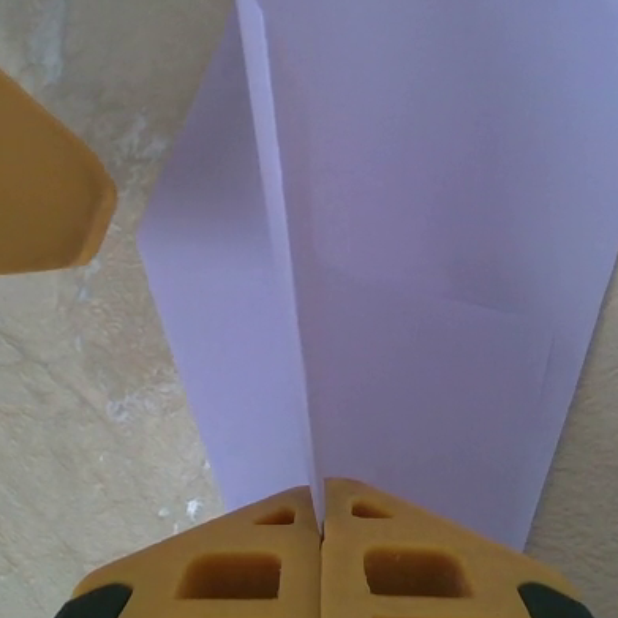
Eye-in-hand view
Operator: I'm the arm. In my wrist camera, how far is the lavender paper sheet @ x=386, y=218 above or below where I'm pointing? Answer in a sentence.
Robot: In the gripper's frame, the lavender paper sheet's up/down displacement from the approach line is 3 cm up.
Operator: Is the lavender paper sheet still farther away than 2 cm along the line the tool tip is pointing? (yes/no)
Robot: yes
Operator: From the wrist camera, does the lavender paper sheet show up left or right of the gripper? Answer in a sentence.
Robot: Aligning the TCP with the lavender paper sheet requires a shift to the right.
